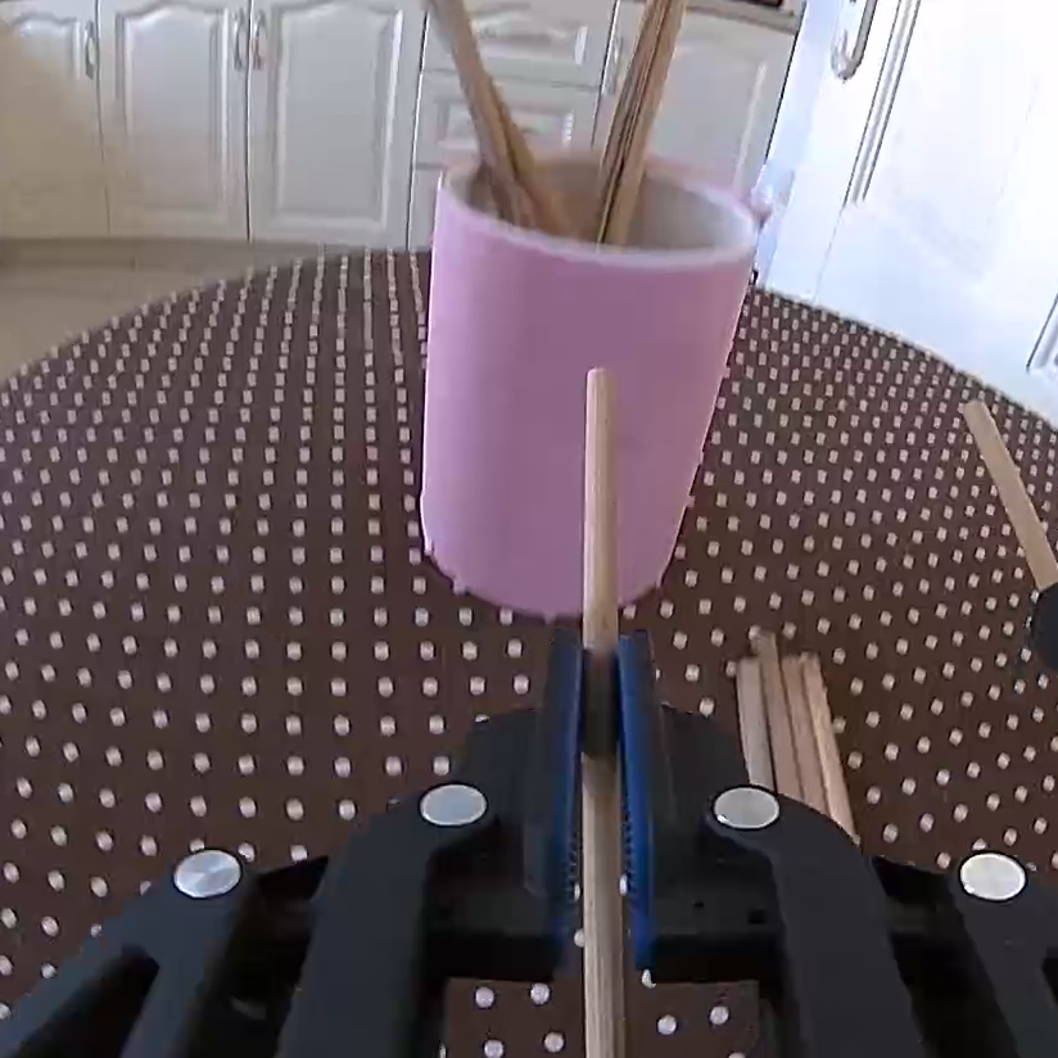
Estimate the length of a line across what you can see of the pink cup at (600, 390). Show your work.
Actual span ≈ 7.2 cm
Opposite edges: (425, 381), (715, 397)
Span in pixels = √((715 − 425)² + (397 − 381)²) = 290 px
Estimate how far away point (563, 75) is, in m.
1.572
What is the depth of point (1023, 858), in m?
0.172
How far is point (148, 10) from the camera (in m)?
1.348
